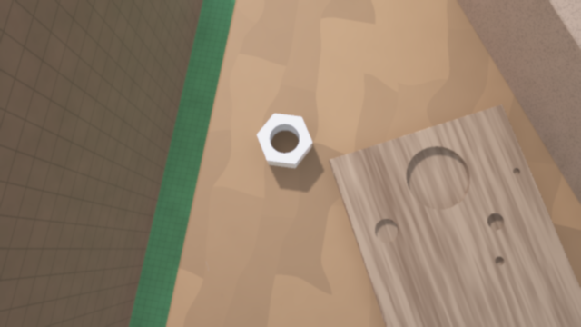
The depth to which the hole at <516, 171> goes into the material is 0.003 metres.
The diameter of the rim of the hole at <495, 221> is 0.013 metres.
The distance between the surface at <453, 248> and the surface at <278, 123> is 0.169 metres.
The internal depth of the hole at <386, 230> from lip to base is 0.004 metres.
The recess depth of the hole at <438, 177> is 0.007 metres.
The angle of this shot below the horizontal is 79 degrees.
